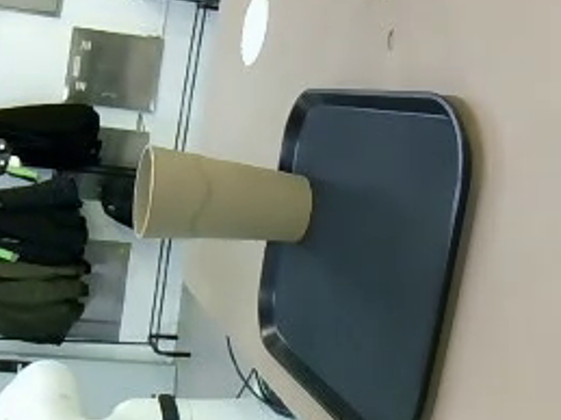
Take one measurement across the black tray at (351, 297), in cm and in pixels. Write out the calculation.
Physical span ≈ 26.3 cm
Opposite edges: (334, 416), (388, 94)
Apparent span = √((388 − 334)² + (416 − 94)²) = 326 px
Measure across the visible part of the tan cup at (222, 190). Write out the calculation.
Physical span ≈ 6.9 cm
Opposite edges: (221, 237), (224, 161)
Apparent span = √((224 − 221)² + (237 − 161)²) = 76 px
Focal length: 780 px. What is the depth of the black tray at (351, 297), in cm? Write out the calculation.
Distance from the camera = focal length × physical span / apparent span = 780 × 26.3 / 326 = 62.9 cm
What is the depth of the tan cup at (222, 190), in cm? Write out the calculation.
Distance from the camera = focal length × physical span / apparent span = 780 × 6.9 / 76 = 70.8 cm
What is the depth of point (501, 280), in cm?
45.8
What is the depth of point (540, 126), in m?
0.427
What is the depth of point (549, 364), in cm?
41.1
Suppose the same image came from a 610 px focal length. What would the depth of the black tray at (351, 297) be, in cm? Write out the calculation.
Distance from the camera = focal length × physical span / apparent span = 610 × 26.3 / 326 = 49.2 cm
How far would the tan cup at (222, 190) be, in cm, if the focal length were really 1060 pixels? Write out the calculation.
Distance from the camera = focal length × physical span / apparent span = 1060 × 6.9 / 76 = 96.2 cm
